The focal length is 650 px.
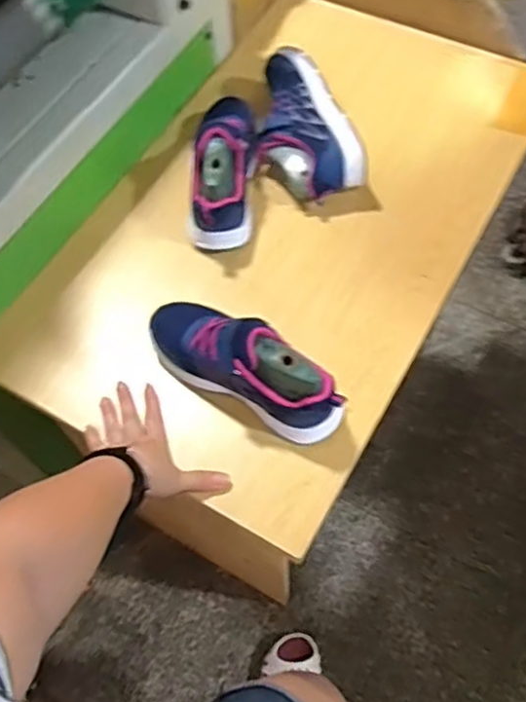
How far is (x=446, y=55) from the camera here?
1.017 m

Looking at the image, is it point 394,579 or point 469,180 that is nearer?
point 469,180

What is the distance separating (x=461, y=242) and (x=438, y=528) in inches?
30.63

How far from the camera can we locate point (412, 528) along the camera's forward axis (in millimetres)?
1409

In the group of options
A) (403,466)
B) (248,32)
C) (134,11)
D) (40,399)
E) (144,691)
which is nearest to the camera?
(40,399)

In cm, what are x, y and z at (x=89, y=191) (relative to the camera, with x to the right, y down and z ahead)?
(-23.1, -21.2, 86.0)

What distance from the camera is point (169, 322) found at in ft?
2.456

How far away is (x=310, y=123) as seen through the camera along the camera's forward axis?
849mm

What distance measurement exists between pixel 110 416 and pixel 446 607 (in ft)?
3.014

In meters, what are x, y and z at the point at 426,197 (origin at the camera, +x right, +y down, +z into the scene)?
(0.218, -0.205, 0.874)

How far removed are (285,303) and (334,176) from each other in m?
0.179

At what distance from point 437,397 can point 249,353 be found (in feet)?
3.163

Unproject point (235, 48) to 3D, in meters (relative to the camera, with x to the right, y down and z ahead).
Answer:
(-0.044, -0.478, 1.032)

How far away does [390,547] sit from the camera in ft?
4.558

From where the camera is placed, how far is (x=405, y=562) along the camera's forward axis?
137.0 cm

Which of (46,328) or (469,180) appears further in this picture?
(469,180)

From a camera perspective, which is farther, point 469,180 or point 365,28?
point 365,28

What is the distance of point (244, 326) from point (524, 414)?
1.152 metres

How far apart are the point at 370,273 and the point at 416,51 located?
438mm

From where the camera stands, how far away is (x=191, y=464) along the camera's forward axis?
72.3cm

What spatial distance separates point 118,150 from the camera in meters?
0.881

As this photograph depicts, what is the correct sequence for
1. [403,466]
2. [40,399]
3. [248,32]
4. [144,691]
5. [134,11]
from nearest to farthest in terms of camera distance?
[40,399], [134,11], [248,32], [144,691], [403,466]

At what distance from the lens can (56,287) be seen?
0.819 m
